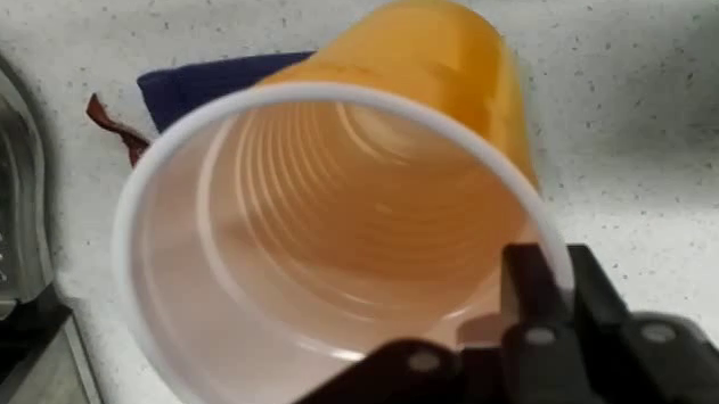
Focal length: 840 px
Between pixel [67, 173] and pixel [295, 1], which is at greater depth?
Pixel [67, 173].
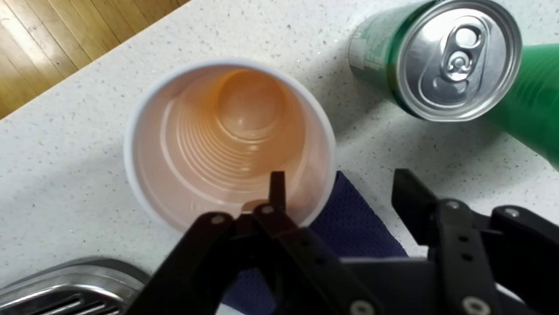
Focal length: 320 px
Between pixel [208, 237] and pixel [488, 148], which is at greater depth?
Pixel [488, 148].
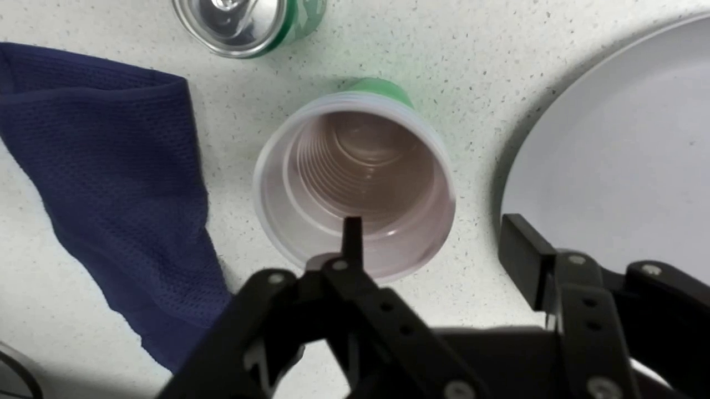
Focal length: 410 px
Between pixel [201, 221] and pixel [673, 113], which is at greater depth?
Pixel [201, 221].
